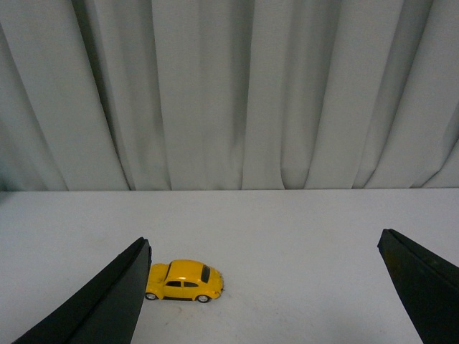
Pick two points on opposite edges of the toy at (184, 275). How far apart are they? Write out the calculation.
Real size: about 5.0 cm
Edges: (183, 299), (185, 259)
Size in pixels = sqrt((185 - 183)^2 + (299 - 259)^2) = 40 px
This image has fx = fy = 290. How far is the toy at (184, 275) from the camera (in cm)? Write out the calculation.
Distance = focal length * real size / size in pixels = 290 * 5.0 / 40 = 36.2 cm
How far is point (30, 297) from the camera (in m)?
0.38
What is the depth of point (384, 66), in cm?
42.7
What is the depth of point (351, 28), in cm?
40.1
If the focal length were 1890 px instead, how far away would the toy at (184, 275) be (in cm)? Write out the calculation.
Distance = focal length * real size / size in pixels = 1890 * 5.0 / 40 = 236.2 cm
